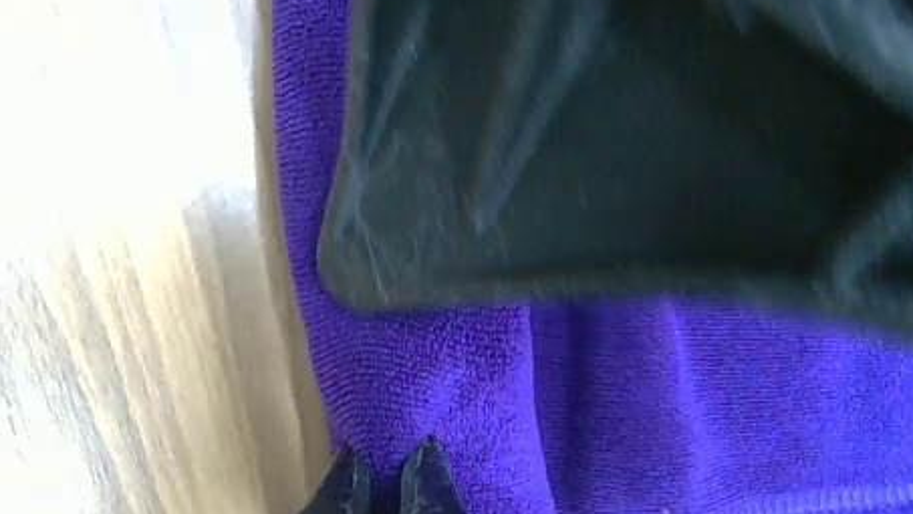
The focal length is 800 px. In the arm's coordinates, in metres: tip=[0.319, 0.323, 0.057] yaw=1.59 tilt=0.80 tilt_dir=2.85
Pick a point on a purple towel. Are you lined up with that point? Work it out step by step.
Purple towel: pixel (647, 446)
Spot straight below the gripper: (360, 434)
Error right in the image: about 0.053 m
Error up in the image: about 0.000 m
Image right, in the arm's axes = (cos(yaw), sin(yaw)) = (cos(1.59), sin(1.59)) = (-0.019, 1.000)
Image up, in the arm's axes = (-sin(yaw), cos(yaw)) = (-1.000, -0.019)
Move = error right * image right + error up * image up = 0.053 * (-0.019, 1.000) + 0.000 * (-1.000, -0.019) = (-0.001, 0.053) m
Goal = tip + move = (0.319, 0.323) + (-0.001, 0.053) = (0.318, 0.376) m
Length of the move = sqrt((-0.001)^2 + 0.053^2) = 0.053 m
Lined up (within 0.02 m)? 0.053 >= 0.02, so no
